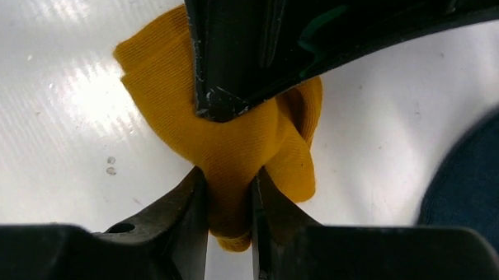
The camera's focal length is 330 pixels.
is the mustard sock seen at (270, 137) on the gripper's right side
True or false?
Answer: true
